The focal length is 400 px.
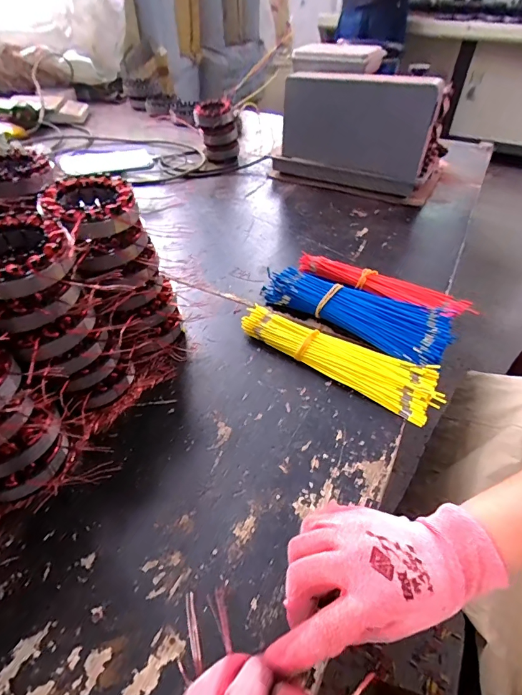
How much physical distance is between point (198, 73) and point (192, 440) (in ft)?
7.308

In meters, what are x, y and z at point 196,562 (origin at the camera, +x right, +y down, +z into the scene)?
(-0.052, 0.174, 0.321)

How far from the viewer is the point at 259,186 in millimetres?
893

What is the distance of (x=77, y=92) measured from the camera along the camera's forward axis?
1368 millimetres

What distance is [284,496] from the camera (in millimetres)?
360

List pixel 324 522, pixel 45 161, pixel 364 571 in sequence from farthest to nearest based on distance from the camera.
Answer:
1. pixel 45 161
2. pixel 324 522
3. pixel 364 571

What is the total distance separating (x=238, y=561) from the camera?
1.050 ft

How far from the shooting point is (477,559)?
0.834 ft

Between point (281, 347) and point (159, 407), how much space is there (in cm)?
16.1

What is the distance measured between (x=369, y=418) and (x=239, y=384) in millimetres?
149

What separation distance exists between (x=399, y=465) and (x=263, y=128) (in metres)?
0.958

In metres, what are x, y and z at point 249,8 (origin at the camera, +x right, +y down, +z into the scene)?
(-0.065, -1.909, 2.233)

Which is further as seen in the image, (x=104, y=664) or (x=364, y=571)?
(x=104, y=664)

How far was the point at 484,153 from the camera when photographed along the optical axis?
3.311 feet

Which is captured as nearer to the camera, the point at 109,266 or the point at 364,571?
the point at 364,571

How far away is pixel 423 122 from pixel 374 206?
0.648 ft

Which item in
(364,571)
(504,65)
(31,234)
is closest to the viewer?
(364,571)

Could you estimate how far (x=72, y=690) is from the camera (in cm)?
26.4

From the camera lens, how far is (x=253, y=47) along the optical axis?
2.300 metres

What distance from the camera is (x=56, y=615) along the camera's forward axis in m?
0.297

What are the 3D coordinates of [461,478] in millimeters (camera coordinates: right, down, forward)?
(236, 154, 468)

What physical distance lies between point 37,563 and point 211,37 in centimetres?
242.9

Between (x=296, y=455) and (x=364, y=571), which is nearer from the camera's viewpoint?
(x=364, y=571)
